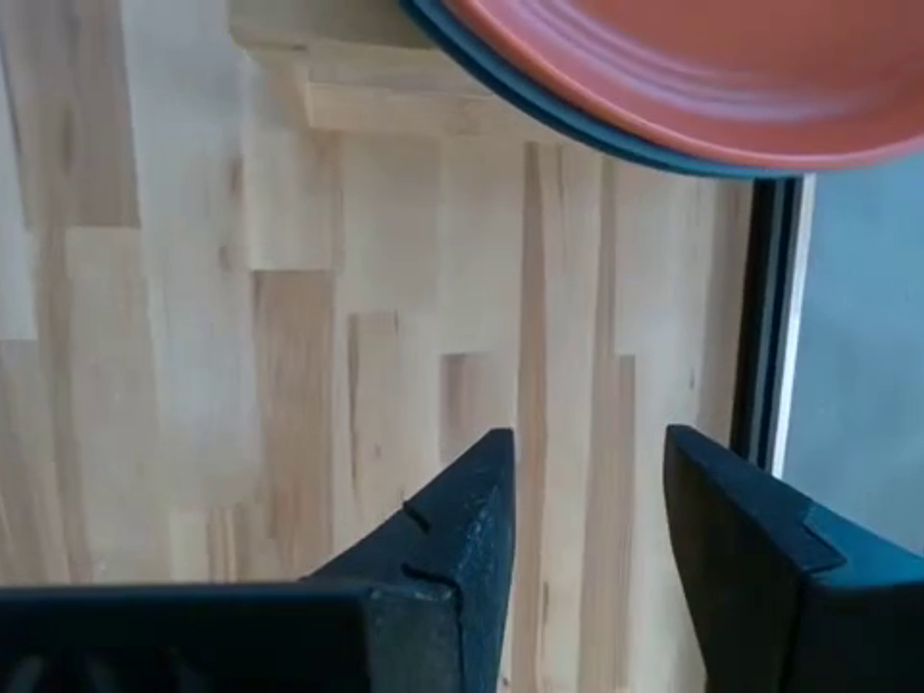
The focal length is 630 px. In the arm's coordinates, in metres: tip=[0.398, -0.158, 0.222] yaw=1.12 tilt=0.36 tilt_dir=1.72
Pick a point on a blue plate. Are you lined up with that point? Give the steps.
Blue plate: pixel (461, 45)
Spot straight below the gripper: (426, 315)
Error right in the image ≈ -0.021 m, ignoring height (the point only appears right of the landing spot because of the viewpoint)
Error up in the image ≈ 0.070 m
Image right, in the arm's axes = (cos(yaw), sin(yaw)) = (cos(1.12), sin(1.12)) = (0.436, 0.900)
Image up, in the arm's axes = (-sin(yaw), cos(yaw)) = (-0.900, 0.436)
Move = error right × image right + error up × image up = -0.021 × (0.436, 0.900) + 0.070 × (-0.900, 0.436) = (-0.072, 0.012) m
New position = tip + move = (0.398, -0.158) + (-0.072, 0.012) = (0.326, -0.146) m
Length of the move = √((-0.072)² + 0.012²) = 0.073 m
Lined up (within 0.02 m)? 0.073 ≥ 0.02, so no
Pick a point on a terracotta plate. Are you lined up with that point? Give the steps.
Terracotta plate: pixel (799, 85)
Spot straight below the gripper: (426, 315)
Error right in the image ≈ 0.052 m
Error up in the image ≈ 0.070 m
Image right, in the arm's axes = (cos(yaw), sin(yaw)) = (cos(1.12), sin(1.12)) = (0.436, 0.900)
Image up, in the arm's axes = (-sin(yaw), cos(yaw)) = (-0.900, 0.436)
Move = error right × image right + error up × image up = 0.052 × (0.436, 0.900) + 0.070 × (-0.900, 0.436) = (-0.040, 0.077) m
New position = tip + move = (0.398, -0.158) + (-0.040, 0.077) = (0.358, -0.081) m
Length of the move = √((-0.040)² + 0.077²) = 0.087 m
Lined up (within 0.02 m)? 0.087 ≥ 0.02, so no
